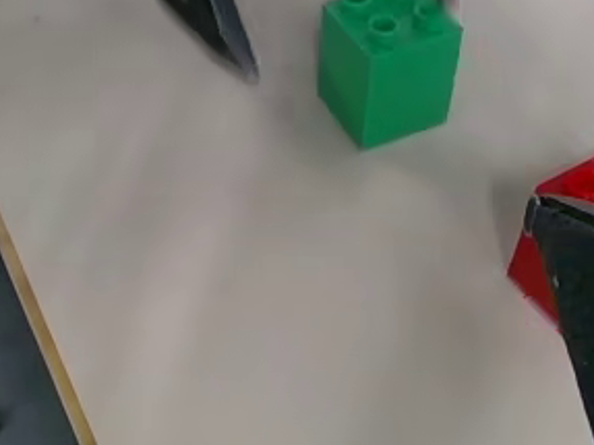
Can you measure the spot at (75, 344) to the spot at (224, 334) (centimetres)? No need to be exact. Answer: approx 4 centimetres
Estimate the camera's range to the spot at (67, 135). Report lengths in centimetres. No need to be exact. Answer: It's 27 centimetres away.
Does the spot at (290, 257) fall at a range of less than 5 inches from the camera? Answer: No
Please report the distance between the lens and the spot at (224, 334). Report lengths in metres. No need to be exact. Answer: Looks like 0.23 metres.
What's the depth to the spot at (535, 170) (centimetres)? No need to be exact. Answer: 27 centimetres.
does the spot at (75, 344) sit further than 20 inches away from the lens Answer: No
